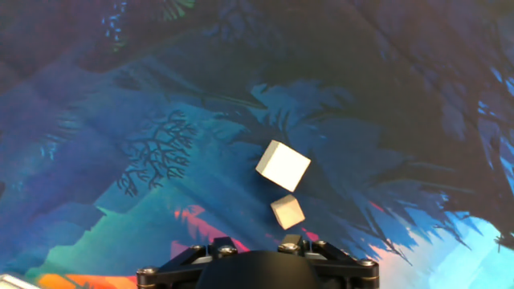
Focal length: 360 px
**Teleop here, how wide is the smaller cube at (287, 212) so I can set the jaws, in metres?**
roughly 0.023 metres

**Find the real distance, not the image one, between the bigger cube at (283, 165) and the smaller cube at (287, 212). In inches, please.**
roughly 1.7 inches

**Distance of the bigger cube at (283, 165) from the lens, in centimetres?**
roughly 29.1 centimetres

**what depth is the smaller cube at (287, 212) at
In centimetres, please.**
roughly 30.6 centimetres

